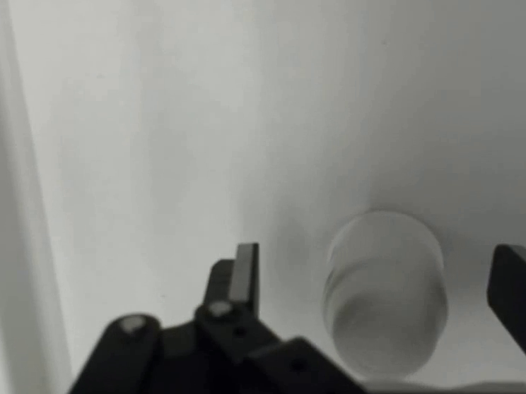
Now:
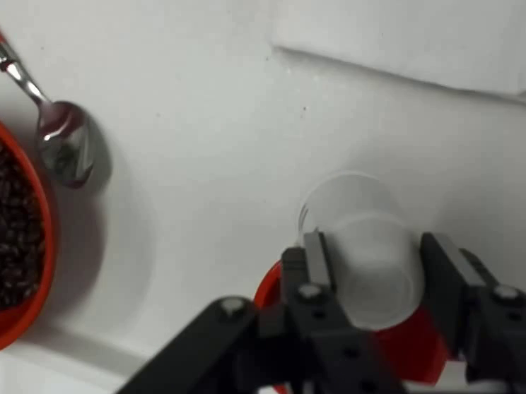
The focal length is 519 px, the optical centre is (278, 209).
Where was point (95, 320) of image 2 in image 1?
out of view
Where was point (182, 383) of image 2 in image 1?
on the gripper
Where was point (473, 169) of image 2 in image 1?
out of view
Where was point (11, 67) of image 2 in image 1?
out of view
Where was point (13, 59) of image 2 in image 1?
out of view
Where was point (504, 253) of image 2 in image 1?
out of view
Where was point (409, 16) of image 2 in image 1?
out of view
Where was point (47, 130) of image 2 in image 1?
out of view
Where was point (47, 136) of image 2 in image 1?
out of view
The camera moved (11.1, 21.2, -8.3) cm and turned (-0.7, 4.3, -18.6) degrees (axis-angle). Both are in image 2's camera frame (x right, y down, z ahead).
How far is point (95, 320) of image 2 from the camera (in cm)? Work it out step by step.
Match in image 1: out of view, so can't triangulate
Depth by eye ~ 35.5 cm
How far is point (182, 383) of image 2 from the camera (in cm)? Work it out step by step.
Match in image 1: it moves with the camera, so can't triangulate
Depth by eye ~ 9.5 cm
